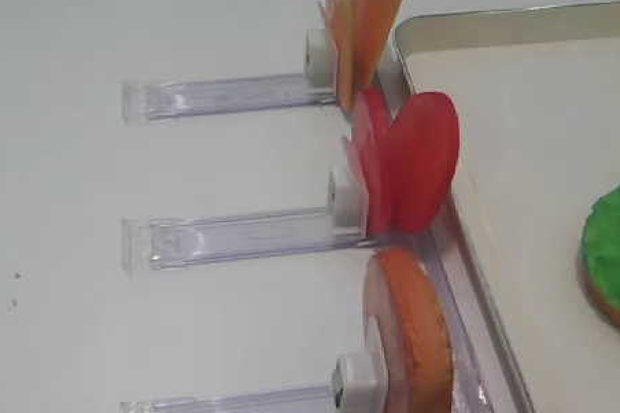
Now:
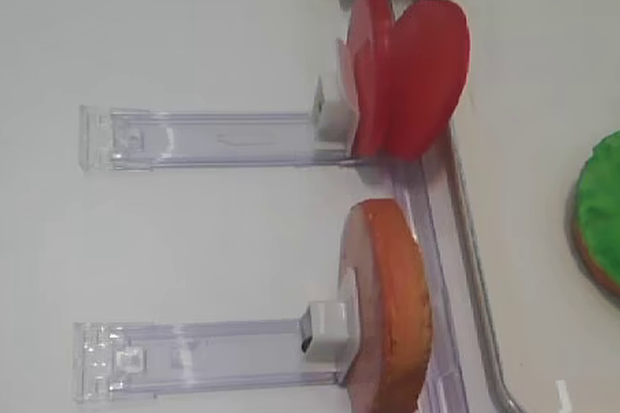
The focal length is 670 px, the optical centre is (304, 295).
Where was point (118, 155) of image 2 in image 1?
[156, 257]
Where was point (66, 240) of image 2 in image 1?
[111, 332]
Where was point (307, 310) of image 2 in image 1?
[337, 365]
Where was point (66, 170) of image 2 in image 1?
[110, 273]
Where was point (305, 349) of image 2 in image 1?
[338, 404]
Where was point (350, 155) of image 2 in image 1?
[365, 236]
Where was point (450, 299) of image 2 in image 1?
[476, 354]
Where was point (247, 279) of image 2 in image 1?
[279, 351]
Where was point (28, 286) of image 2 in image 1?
[77, 374]
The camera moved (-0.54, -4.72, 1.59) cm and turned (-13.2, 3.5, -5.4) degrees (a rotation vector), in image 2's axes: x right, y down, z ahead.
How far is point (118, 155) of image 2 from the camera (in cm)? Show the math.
Match in image 1: (156, 257)
Lens distortion: small
Without the rotation = (156, 257) rotated by (13.2, -3.5, 5.4) degrees = (117, 79)
Disparity in y = 79 - 155 = -76 px
Pixels from centre = 79 - 295 = -216 px
Depth = (focal length * move down - pixels from centre * move ahead) / disparity = (670 * (-4.72) - (-216) * 1.59) / (-76) = (-3162.4 - (-343.44)) / (-76) = -2818.96 / (-76) = 37.1 cm
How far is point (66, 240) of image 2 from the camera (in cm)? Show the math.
Match in image 1: (111, 332)
Lens distortion: small
Without the rotation = (111, 332) rotated by (13.2, -3.5, 5.4) degrees = (67, 155)
Disparity in y = 155 - 240 = -85 px
Pixels from centre = 155 - 295 = -140 px
Depth = (focal length * move down - pixels from centre * move ahead) / disparity = (670 * (-4.72) - (-140) * 1.59) / (-85) = (-3162.4 - (-222.6)) / (-85) = -2939.8 / (-85) = 34.6 cm
